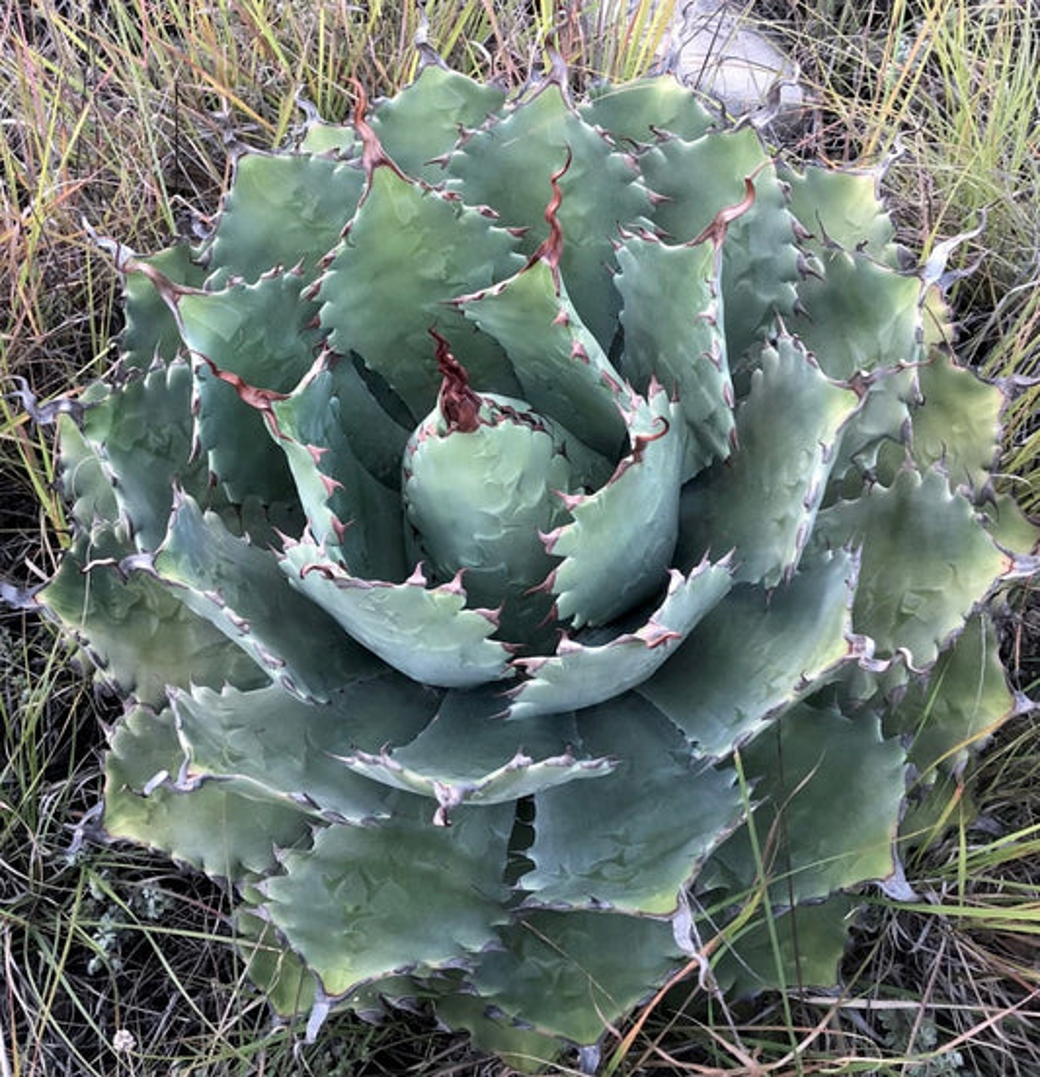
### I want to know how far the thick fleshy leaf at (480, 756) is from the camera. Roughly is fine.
I'd say 86cm.

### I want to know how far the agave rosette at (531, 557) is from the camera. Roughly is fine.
I'd say 86cm.

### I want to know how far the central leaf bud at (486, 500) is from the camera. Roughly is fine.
I'd say 83cm.

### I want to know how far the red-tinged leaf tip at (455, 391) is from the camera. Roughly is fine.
I'd say 80cm.

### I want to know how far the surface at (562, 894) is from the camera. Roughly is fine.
I'd say 83cm.

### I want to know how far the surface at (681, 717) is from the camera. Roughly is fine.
I'd say 87cm.

